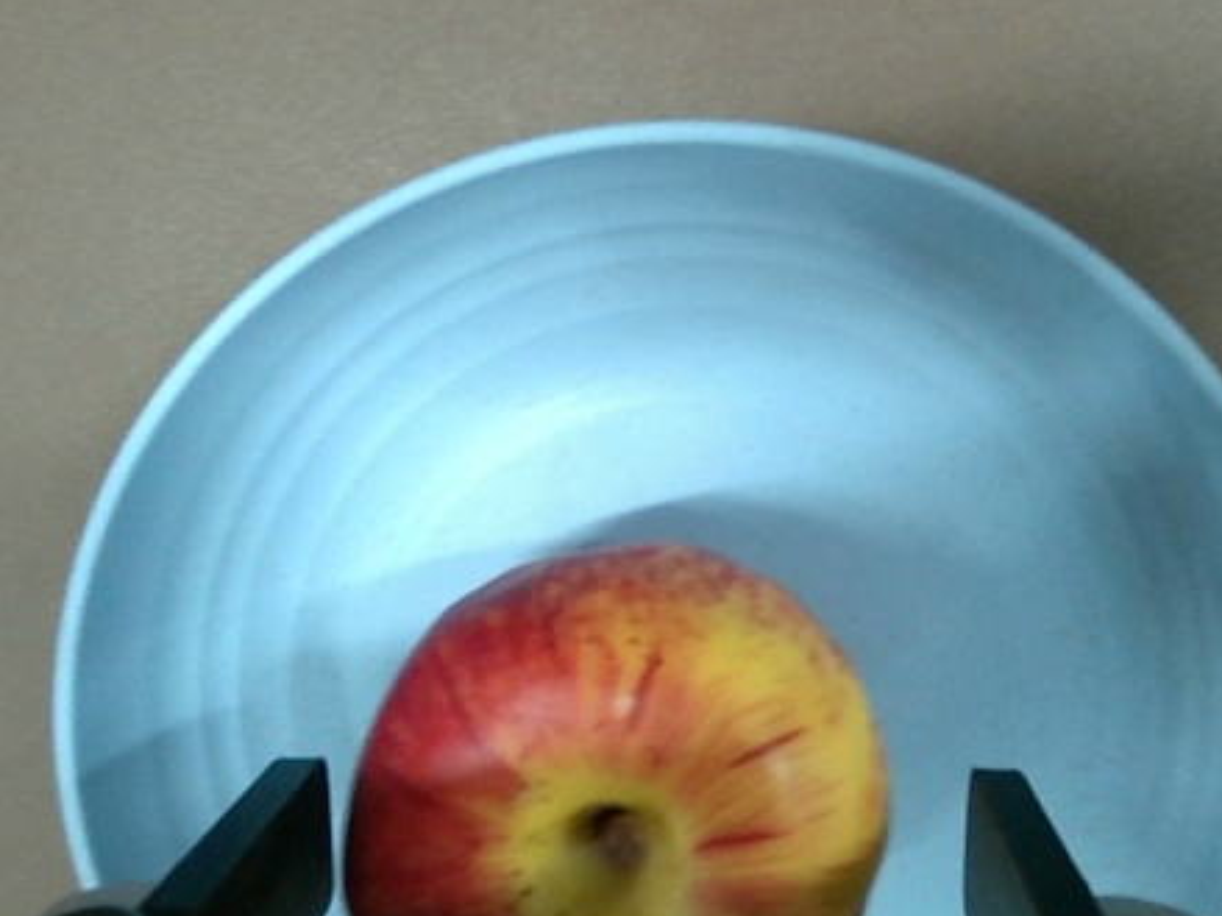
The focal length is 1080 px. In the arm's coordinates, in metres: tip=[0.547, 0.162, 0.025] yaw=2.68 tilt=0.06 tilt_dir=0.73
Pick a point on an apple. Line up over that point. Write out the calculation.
Apple: at (619, 803)
Spot straight below the gripper: (650, 832)
Gap right in the image ≈ -0.001 m
Gap up in the image ≈ 0.020 m
Image right, in the arm's axes = (cos(yaw), sin(yaw)) = (cos(2.68), sin(2.68)) = (-0.895, 0.445)
Image up, in the arm's axes = (-sin(yaw), cos(yaw)) = (-0.445, -0.895)
Move = gap right × image right + gap up × image up = -0.001 × (-0.895, 0.445) + 0.020 × (-0.445, -0.895) = (-0.008, -0.018) m
Target = tip + move = (0.547, 0.162) + (-0.008, -0.018) = (0.539, 0.144) m
Length of the move = √((-0.008)² + (-0.018)²) = 0.01970 m
Lined up already (within 0.02 m)? 0.01970 < 0.02, so yes
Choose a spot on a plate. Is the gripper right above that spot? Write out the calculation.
Plate: at (805, 354)
Spot straight below the gripper: (650, 832)
Gap right in the image ≈ 0.025 m
Gap up in the image ≈ 0.071 m
Image right, in the arm's axes = (cos(yaw), sin(yaw)) = (cos(2.68), sin(2.68)) = (-0.895, 0.445)
Image up, in the arm's axes = (-sin(yaw), cos(yaw)) = (-0.445, -0.895)
Move = gap right × image right + gap up × image up = 0.025 × (-0.895, 0.445) + 0.071 × (-0.445, -0.895) = (-0.054, -0.052) m
Target = tip + move = (0.547, 0.162) + (-0.054, -0.052) = (0.493, 0.110) m
Length of the move = √((-0.054)² + (-0.052)²) = 0.075 m
Lined up (within 0.02 m)? 0.075 ≥ 0.02, so no
